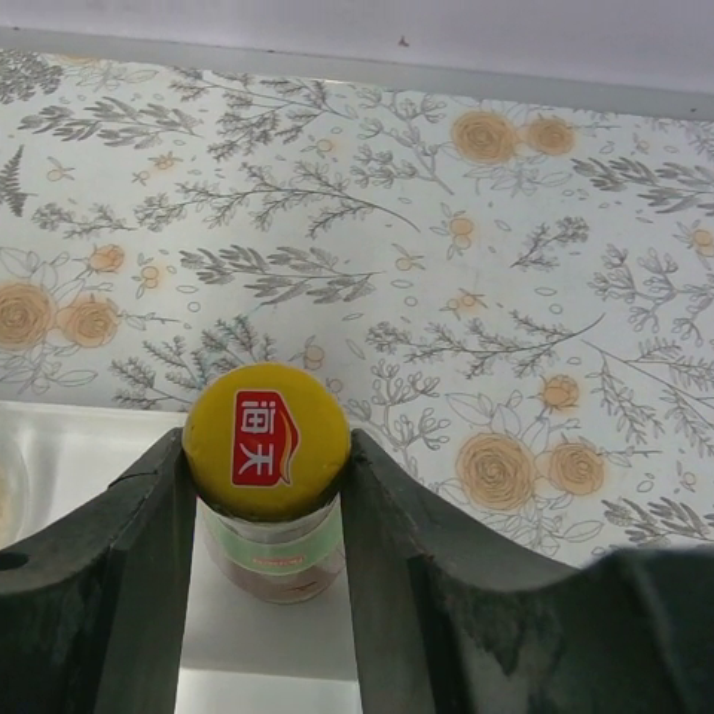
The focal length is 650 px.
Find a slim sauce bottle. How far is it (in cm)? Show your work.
Location: (268, 427)
Edges: (195, 483), (335, 483)
Size in pixels = 335 − 195 = 140 px
True size ≈ 2.7 cm
Distance = focal length × true size / size in pixels = 650 × 2.7 / 140 = 12.5 cm
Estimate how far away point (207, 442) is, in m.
0.124
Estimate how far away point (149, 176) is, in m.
0.375
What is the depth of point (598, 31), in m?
0.385
